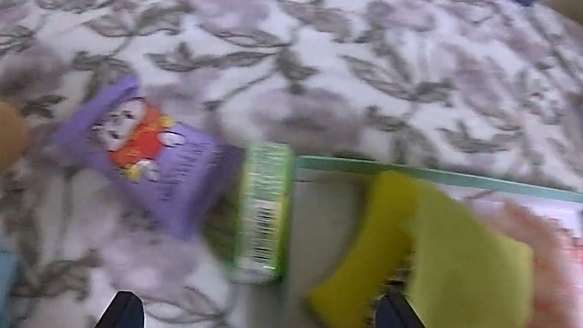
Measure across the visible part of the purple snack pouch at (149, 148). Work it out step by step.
True span ~ 4.9 cm
Edges: (120, 189), (172, 118)
Span in the image = sqrt((172 - 120)**2 + (189 - 118)**2) = 88 px
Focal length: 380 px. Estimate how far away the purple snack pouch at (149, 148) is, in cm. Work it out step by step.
Depth = focal length * true span / span in the image = 380 * 4.9 / 88 = 21.2 cm
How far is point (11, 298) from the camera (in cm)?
18.5
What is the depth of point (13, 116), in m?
0.21
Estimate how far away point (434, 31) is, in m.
0.29
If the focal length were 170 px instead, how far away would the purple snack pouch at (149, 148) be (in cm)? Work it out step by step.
Depth = focal length * true span / span in the image = 170 * 4.9 / 88 = 9.5 cm
